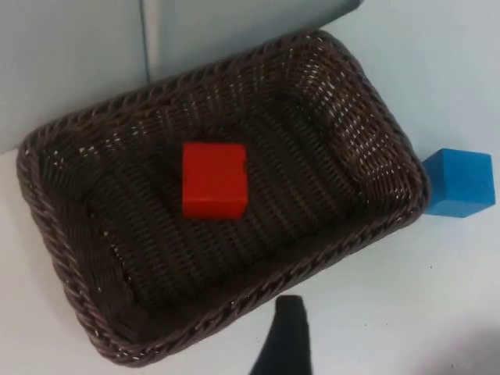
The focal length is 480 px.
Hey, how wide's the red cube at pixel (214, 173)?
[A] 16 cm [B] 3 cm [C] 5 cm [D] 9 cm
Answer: C
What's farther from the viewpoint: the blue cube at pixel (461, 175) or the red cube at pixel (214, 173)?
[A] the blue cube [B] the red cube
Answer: A
